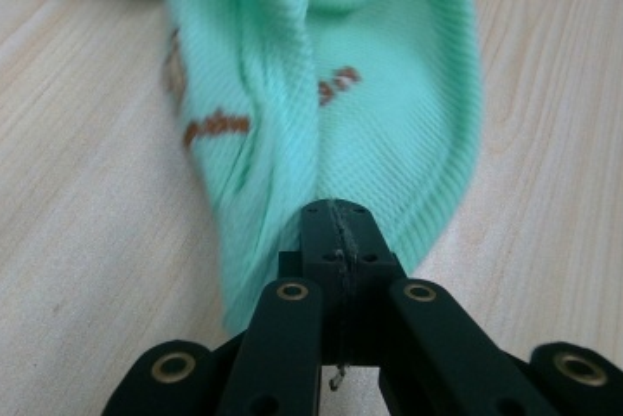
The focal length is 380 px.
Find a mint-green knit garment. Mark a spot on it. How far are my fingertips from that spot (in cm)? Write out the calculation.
Where the fingertips would meet: at (331, 233), depth ≈ 11.4 cm
Mint-green knit garment: at (331, 113), depth ≈ 11.2 cm
Ahead = object depth − fingertip depth = 11.2 − 11.4 = -0.2 cm
Right of the fingertips ≈ 0.0 cm
Down from the fingertips ≈ -3.6 cm
Straight-line distance = √(ahead² + right² + down²) = √((-0.2)² + 0.0² + (-3.6)²) = 3.6 cm
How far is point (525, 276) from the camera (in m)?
0.126
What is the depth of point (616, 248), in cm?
13.6
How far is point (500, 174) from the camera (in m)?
0.136
